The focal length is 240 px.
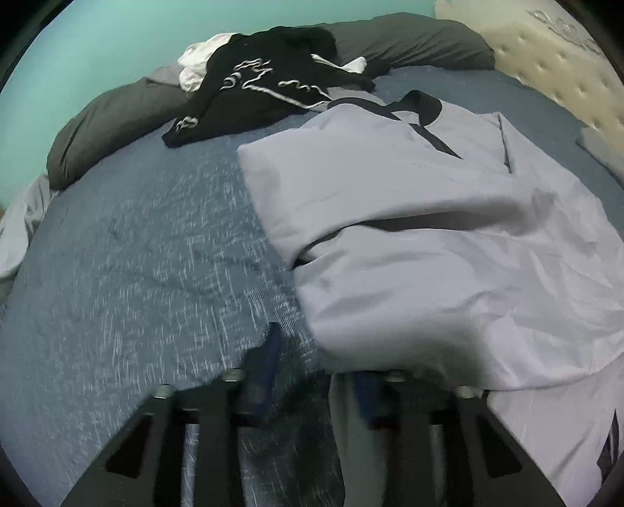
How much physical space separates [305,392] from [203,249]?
0.144m

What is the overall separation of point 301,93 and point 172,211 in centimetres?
28.6

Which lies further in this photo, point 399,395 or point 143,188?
point 143,188

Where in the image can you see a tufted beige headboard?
[566, 70]

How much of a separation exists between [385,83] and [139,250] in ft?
2.040

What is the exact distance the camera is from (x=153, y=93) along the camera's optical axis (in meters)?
0.428

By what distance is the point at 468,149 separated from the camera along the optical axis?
0.733 ft

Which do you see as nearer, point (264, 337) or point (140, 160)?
point (264, 337)

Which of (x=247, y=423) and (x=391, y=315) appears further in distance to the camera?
(x=391, y=315)

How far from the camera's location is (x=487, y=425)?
47mm

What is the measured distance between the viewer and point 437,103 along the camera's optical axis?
271 millimetres

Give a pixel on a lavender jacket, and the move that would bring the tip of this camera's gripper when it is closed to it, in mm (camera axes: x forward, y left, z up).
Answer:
(410, 218), offset (-19, -49, 58)

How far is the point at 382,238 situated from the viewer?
10.4 centimetres

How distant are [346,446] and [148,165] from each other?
1.663 ft

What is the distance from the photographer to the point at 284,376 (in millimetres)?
129

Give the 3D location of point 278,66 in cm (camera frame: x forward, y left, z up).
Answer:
(32.5, 6.4, 36.6)

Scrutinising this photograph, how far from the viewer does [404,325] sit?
0.282ft

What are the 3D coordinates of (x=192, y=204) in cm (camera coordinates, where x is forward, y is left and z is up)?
(23.7, 13.4, 6.8)

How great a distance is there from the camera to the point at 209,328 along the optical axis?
0.496 feet

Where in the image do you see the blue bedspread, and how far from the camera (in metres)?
(137, 273), 0.190 metres
